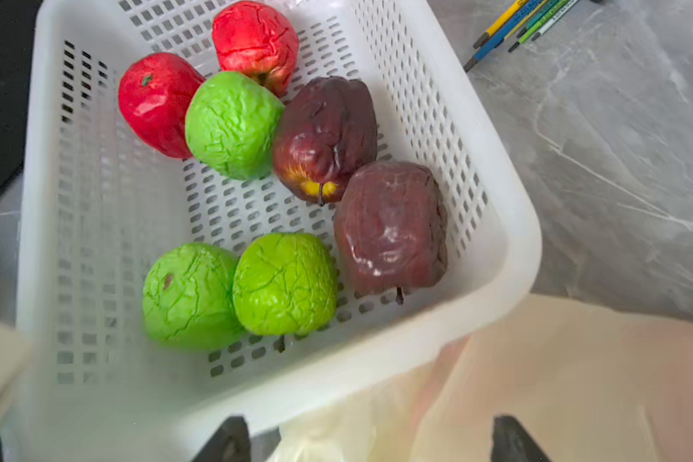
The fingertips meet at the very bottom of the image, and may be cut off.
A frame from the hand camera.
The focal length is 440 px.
### I'm trying to aim at the red apple seen at column 160, row 81 — tell me the sideways and up/down shift.
left: 0.154 meters; up: 0.008 meters

